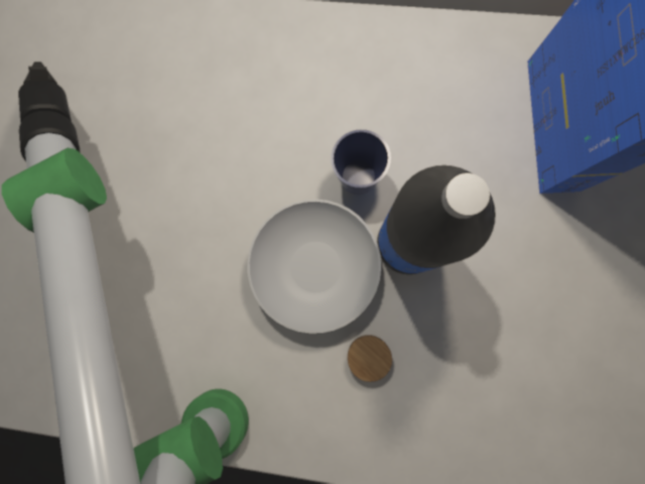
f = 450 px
Query: Assess if point (623, 148) is at a larger distance from the camera than the cup near (360, 160). Reply YES or NO.
Result: NO
Query: Along the viewing direction, how far away is the cylinder near (369, 358) (cm)?
Result: 59.7 centimetres
Query: Tell me the distance from the viewpoint to the bottle near (436, 220). (in cm)
Result: 36.0 centimetres
Query: Which object has the greater depth, point (54, 293) or point (336, 84)?
Result: point (336, 84)
Query: Please determine whether point (556, 1) is closer to the camera than the bowl near (313, 266). Reply YES or NO.
Result: NO
Query: From this vantage point, how far off is point (283, 226) (cm)?
Result: 62.5 centimetres
Query: Tell me the distance from the viewpoint to point (77, 463). (in cm)
Result: 32.7 centimetres
